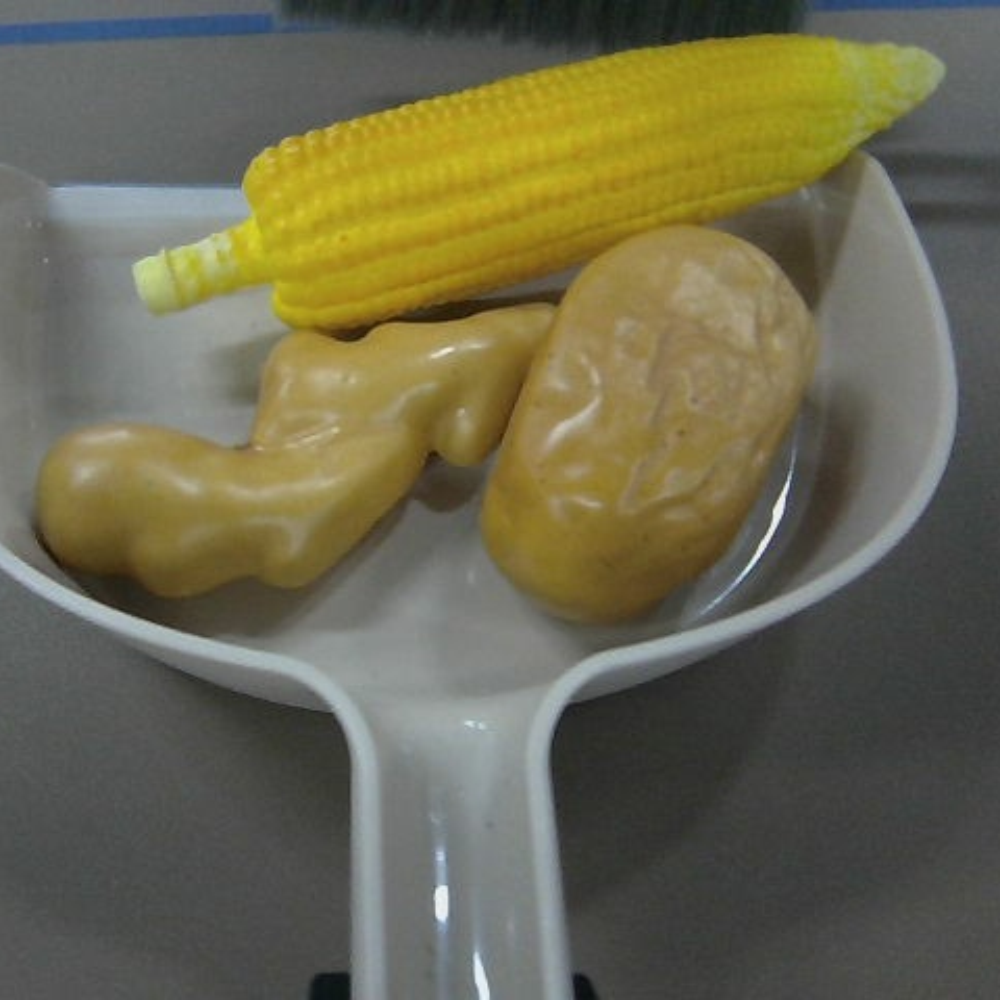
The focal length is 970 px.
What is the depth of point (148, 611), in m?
0.216
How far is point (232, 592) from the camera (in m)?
0.219
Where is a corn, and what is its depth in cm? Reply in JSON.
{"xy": [548, 180], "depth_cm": 22.0}
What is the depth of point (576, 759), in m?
0.213
